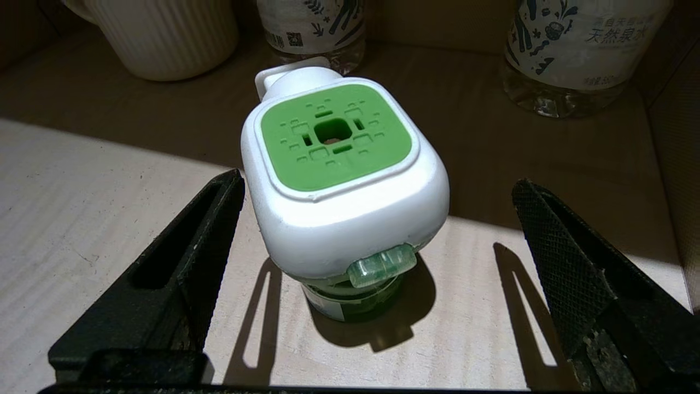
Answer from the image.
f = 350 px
Where along the depth axis is the surface at (x=268, y=326), counting from the camera?
~5.6 inches.

Where along the depth axis is the surface at (x=307, y=195), counting from the camera?
~3.1 inches.

Where along the depth axis is the surface at (x=59, y=150), counting from the camera?
~8.6 inches.

Where along the depth axis is the surface at (x=50, y=227), counting from the camera?
~7.2 inches.

Where along the depth axis is the surface at (x=577, y=331), counting from the camera?
~3.3 inches.

